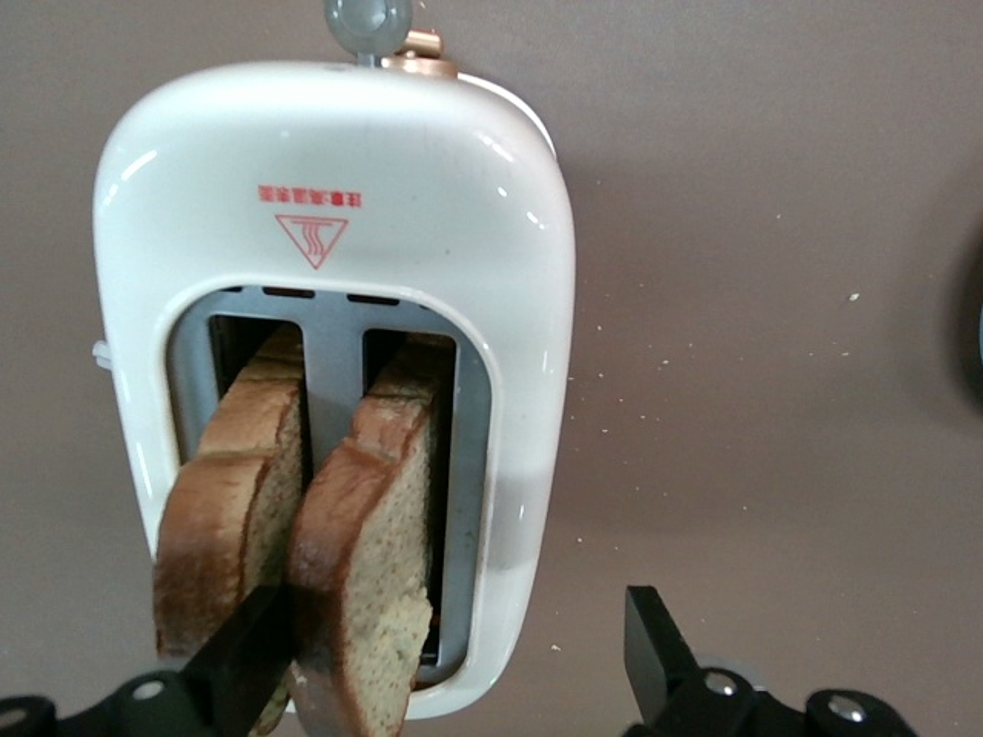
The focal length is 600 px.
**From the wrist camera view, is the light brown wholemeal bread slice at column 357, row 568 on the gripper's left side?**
yep

